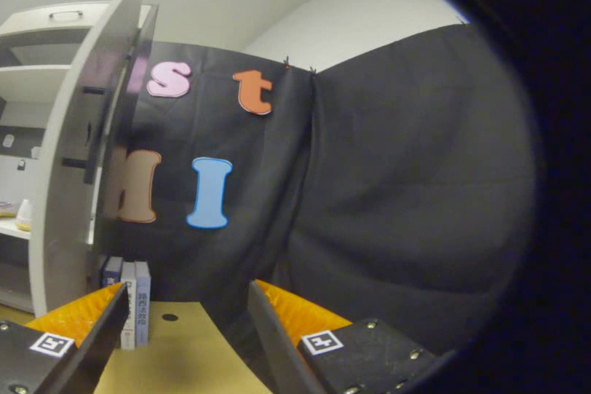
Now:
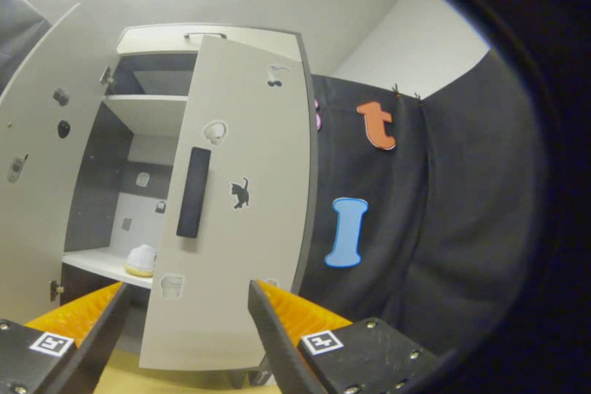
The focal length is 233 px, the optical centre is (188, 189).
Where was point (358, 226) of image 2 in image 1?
[221, 186]
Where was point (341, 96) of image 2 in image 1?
[219, 64]
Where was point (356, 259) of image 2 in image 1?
[222, 221]
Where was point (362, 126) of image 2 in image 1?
[236, 91]
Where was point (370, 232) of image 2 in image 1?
[235, 193]
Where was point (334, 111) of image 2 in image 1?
[208, 78]
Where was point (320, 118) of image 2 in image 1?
[190, 83]
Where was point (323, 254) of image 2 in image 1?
[185, 214]
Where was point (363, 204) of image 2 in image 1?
[227, 165]
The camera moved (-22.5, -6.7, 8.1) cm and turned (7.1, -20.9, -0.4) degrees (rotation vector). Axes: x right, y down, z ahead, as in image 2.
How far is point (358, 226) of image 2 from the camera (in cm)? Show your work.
Match in image 1: (221, 186)
Lens distortion: too large to triangulate
Depth ≈ 76.0 cm
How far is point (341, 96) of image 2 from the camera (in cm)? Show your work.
Match in image 1: (219, 64)
Lens distortion: too large to triangulate
Depth ≈ 86.1 cm
